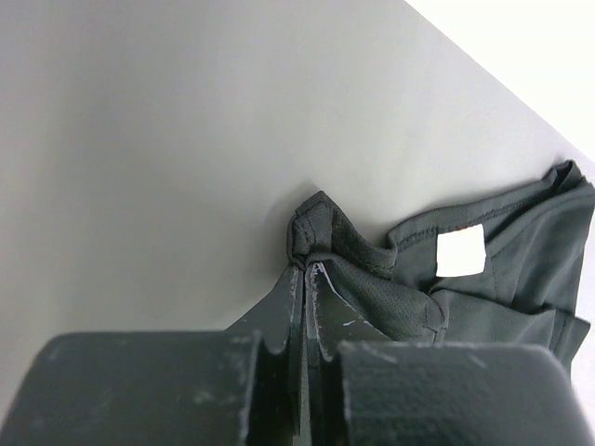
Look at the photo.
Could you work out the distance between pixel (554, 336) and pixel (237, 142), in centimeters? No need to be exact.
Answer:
25 cm
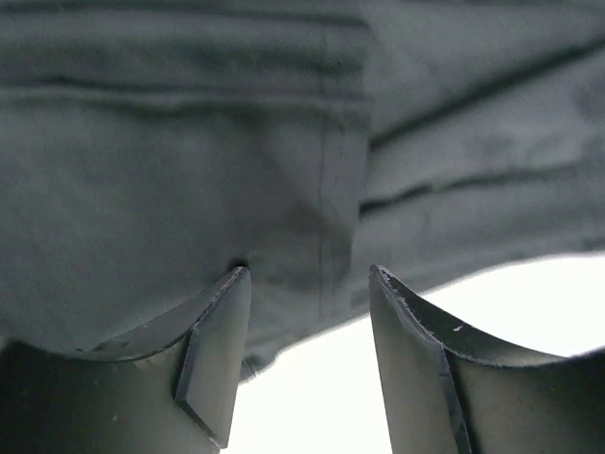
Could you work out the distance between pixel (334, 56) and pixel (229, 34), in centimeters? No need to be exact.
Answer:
4 cm
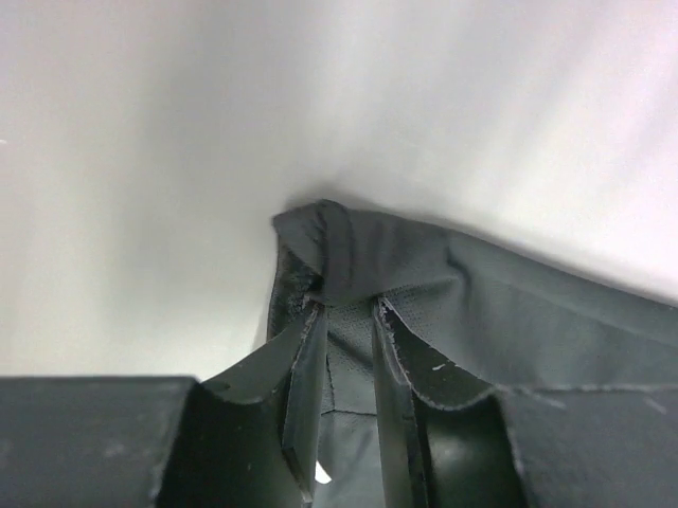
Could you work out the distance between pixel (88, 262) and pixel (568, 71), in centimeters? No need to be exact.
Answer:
16 cm
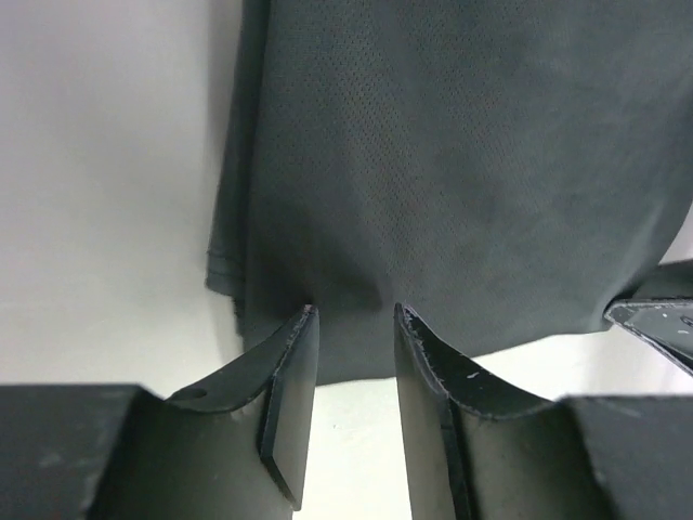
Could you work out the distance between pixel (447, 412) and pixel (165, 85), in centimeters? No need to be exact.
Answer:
11 cm
